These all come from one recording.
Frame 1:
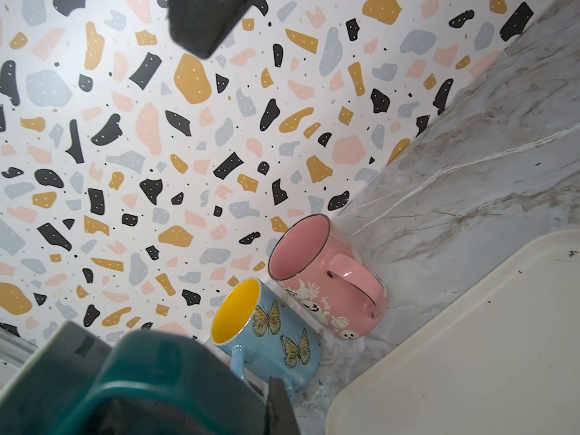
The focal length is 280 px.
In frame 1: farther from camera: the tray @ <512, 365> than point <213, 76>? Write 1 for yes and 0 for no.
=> 0
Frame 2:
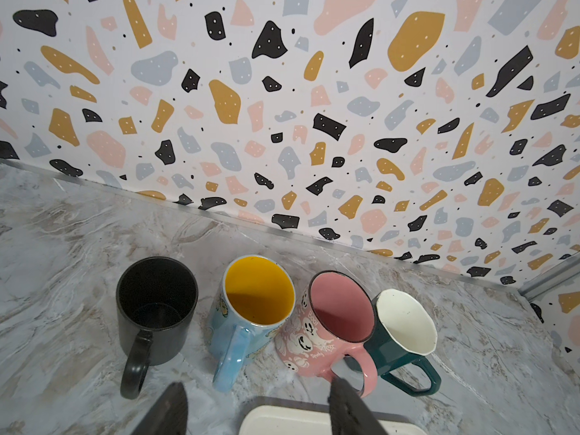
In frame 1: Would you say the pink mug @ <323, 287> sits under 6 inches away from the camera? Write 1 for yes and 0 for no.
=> 0
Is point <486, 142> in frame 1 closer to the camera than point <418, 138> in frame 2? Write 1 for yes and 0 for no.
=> 1
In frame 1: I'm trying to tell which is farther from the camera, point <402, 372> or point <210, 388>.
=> point <402, 372>
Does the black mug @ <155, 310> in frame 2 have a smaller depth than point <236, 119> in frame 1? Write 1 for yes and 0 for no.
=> 1
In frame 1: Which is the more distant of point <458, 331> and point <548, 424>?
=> point <458, 331>
